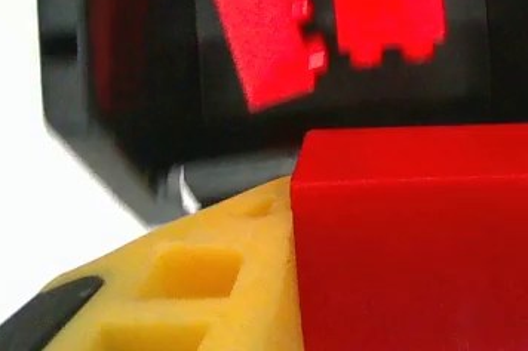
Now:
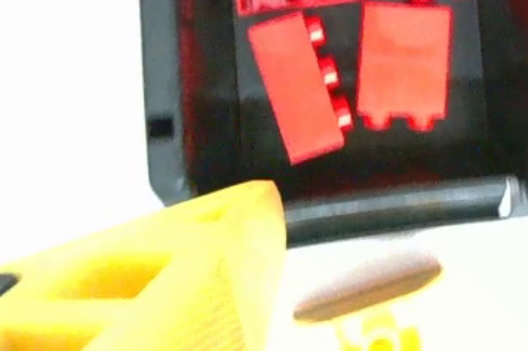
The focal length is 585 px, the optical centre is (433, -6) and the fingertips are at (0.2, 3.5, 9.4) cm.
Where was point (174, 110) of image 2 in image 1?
[76, 24]
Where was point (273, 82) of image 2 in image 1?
[230, 15]
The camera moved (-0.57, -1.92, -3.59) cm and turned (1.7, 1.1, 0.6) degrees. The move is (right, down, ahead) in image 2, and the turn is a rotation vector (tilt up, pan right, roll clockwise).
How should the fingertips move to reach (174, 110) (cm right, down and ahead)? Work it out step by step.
Match in image 1: (76, 24)
Lens distortion: small
Without the rotation = (76, 24) rotated by (-1.7, -1.1, -0.6) degrees = (60, 46)
Disparity in x = 60 - 174 = -114 px
Pixels from centre = 60 - 433 = -373 px
Depth = (focal length * move right - pixels from centre * move ahead) / disparity = (585 * (-0.57) - (-373) * (-3.59)) / (-114) = (-333.45 - 1339.07) / (-114) = -1672.52 / (-114) = 14.7 cm
Right of the camera = (x - centre x) * depth / focal length = (174 - 433) * 14.7 / 585 = -6.5 cm
Down from the camera = (y - centre y) * depth / focal length = (110 - (-6)) * 14.7 / 585 = 2.9 cm
From the fingertips = (right, down, depth) - fingertips = (-6.5, 2.9, 14.7) - (0.2, 3.5, 9.4) = (-6.7, -0.6, 5.3) cm
Is that point where the fingertips would close? no
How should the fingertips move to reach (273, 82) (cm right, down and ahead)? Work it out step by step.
Match in image 1: (230, 15)
Lens distortion: small
Without the rotation = (230, 15) rotated by (-1.7, -1.1, -0.6) degrees = (217, 35)
Disparity in x = 217 - 273 = -56 px
Pixels from centre = 217 - 433 = -216 px
Depth = (focal length * move right - pixels from centre * move ahead) / disparity = (585 * (-0.57) - (-216) * (-3.59)) / (-56) = (-333.45 - 775.44) / (-56) = -1108.89 / (-56) = 19.8 cm
Right of the camera = (x - centre x) * depth / focal length = (273 - 433) * 19.8 / 585 = -5.4 cm
Down from the camera = (y - centre y) * depth / focal length = (82 - (-6)) * 19.8 / 585 = 3.0 cm
From the fingertips = (right, down, depth) - fingertips = (-5.4, 3.0, 19.8) - (0.2, 3.5, 9.4) = (-5.6, -0.5, 10.4) cm
Is that point where the fingertips would close? no
